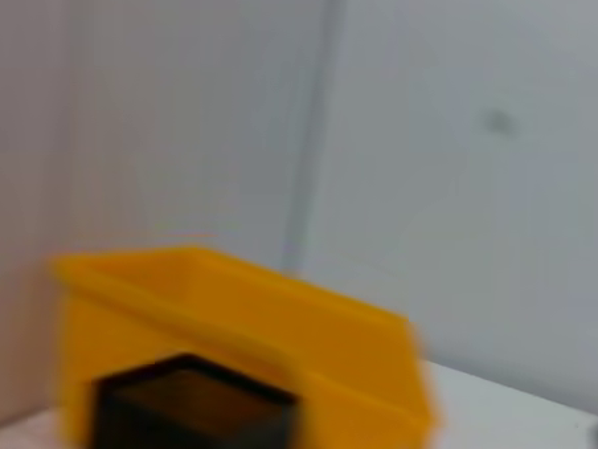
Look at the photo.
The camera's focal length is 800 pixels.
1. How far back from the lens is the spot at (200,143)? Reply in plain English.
Somewhere near 73.5 cm.
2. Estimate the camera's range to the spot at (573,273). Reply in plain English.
It's 80.8 cm away.
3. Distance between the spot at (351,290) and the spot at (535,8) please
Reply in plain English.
About 34.8 cm.
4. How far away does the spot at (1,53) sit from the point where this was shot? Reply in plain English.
Maybe 49.5 cm.
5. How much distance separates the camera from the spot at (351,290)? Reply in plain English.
It's 88.8 cm away.
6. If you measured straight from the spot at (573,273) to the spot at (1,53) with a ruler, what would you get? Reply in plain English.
Somewhere around 57.3 cm.
